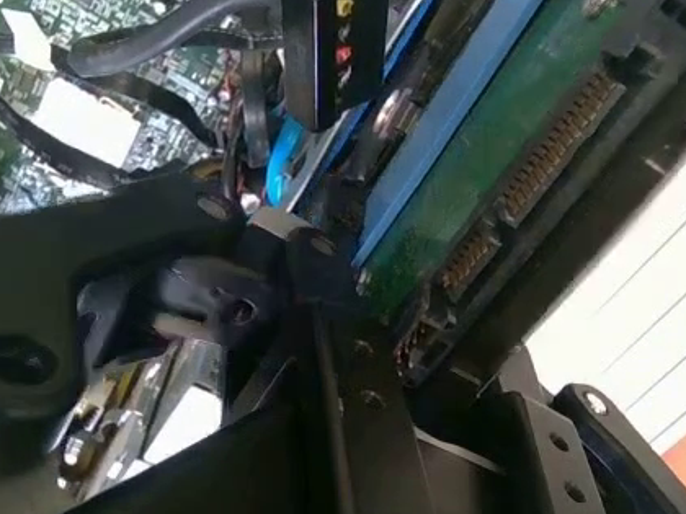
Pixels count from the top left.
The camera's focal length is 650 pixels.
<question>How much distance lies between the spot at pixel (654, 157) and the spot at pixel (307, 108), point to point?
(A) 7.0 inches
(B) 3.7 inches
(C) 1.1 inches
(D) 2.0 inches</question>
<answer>(D)</answer>
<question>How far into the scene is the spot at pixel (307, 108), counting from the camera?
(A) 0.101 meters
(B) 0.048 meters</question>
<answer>(A)</answer>
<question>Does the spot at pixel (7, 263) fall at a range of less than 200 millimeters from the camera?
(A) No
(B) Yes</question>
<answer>(B)</answer>
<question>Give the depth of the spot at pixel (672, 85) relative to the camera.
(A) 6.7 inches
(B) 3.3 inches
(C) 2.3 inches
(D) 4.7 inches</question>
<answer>(B)</answer>
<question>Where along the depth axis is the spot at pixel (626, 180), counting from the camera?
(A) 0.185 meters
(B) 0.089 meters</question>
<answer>(B)</answer>
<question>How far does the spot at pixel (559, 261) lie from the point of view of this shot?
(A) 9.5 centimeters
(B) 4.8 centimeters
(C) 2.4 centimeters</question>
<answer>(A)</answer>
